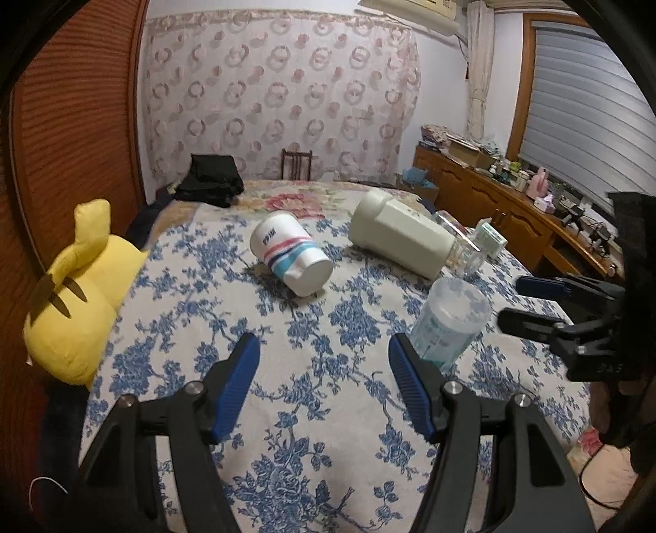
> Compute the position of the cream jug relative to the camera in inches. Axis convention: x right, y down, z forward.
(3.8, -1.6, 12.4)
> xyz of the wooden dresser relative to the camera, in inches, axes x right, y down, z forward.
(44.1, -12.8, 46.3)
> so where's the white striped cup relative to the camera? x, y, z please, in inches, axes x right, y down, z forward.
(-1.3, -0.6, 10.3)
